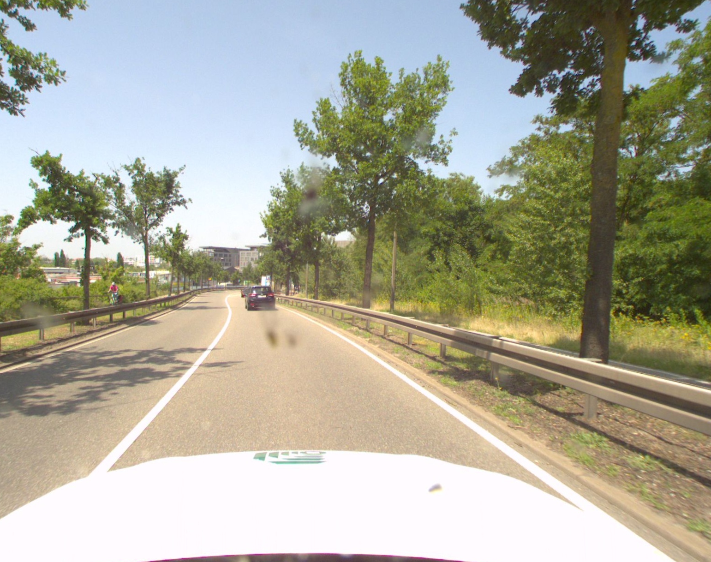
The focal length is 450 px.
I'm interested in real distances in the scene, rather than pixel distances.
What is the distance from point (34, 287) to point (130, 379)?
1587 centimetres

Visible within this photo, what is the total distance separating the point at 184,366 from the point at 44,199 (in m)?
10.8

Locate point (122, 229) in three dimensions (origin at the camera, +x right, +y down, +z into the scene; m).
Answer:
(-14.35, -3.13, 25.58)

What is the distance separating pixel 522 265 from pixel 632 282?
17.4 feet

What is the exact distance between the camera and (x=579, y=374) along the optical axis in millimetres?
4752

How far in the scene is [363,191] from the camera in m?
17.0

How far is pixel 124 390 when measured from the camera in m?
6.24

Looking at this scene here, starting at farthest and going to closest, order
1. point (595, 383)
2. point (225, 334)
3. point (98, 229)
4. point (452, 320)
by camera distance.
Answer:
point (452, 320)
point (98, 229)
point (225, 334)
point (595, 383)

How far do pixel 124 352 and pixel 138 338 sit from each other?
2.83 meters

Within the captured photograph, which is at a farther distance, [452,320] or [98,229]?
[452,320]

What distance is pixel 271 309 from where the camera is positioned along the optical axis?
2925cm

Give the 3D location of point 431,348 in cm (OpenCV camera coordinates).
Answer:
(156, 144, 1016)

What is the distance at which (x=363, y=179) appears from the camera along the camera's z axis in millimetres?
15628

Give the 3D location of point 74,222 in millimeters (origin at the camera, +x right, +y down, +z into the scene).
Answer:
(-10217, -2097, 14826)

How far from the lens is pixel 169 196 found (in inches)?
1058

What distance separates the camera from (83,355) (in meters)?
9.40

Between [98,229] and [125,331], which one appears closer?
[125,331]

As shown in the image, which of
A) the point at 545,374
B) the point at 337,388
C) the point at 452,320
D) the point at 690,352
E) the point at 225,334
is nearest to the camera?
the point at 545,374

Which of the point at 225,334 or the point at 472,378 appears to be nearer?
the point at 472,378

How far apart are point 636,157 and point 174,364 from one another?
22.9 meters

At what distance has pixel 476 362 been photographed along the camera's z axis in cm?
843

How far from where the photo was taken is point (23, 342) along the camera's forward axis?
10.7 meters

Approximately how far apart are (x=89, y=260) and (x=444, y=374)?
1426 cm
